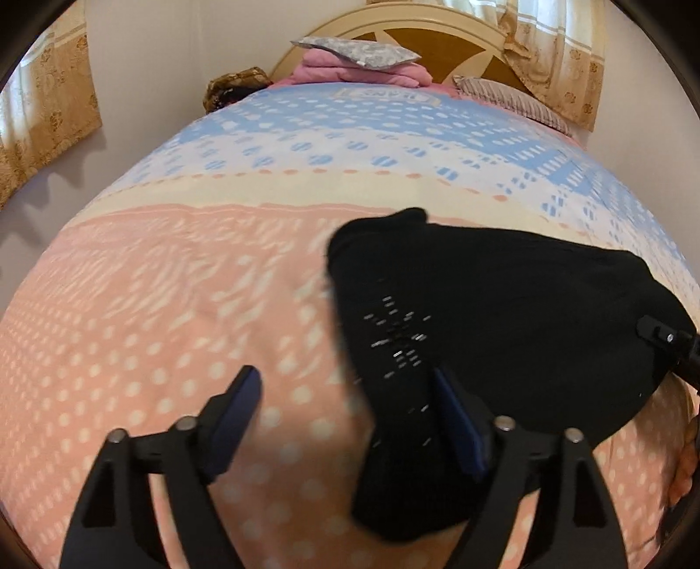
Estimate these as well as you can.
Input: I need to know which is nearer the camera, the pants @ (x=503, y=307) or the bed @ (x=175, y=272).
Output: The nearer one is the pants.
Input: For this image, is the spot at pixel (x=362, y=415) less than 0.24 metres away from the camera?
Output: Yes.
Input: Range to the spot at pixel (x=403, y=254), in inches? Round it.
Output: The depth is 5 inches.
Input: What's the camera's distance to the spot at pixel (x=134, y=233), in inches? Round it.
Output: About 8 inches from the camera.
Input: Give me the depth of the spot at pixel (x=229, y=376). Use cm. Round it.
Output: It's 12 centimetres away.
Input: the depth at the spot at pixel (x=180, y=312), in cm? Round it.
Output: Roughly 15 centimetres from the viewpoint.
